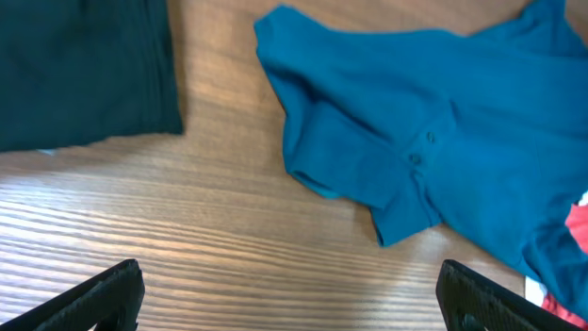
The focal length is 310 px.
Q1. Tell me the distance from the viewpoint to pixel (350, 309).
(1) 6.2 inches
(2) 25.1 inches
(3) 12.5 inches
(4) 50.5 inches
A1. 3

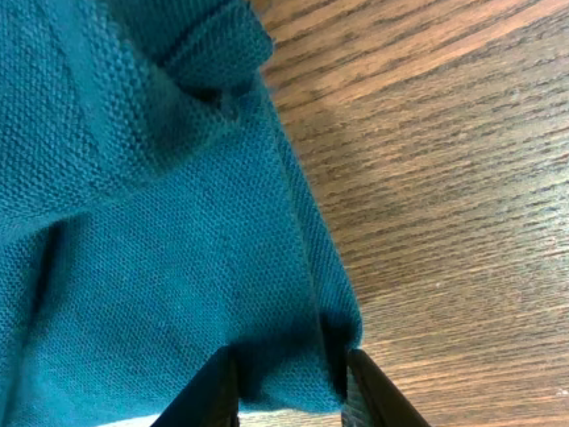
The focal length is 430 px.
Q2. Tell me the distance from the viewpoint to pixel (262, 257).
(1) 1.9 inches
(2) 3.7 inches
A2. 2

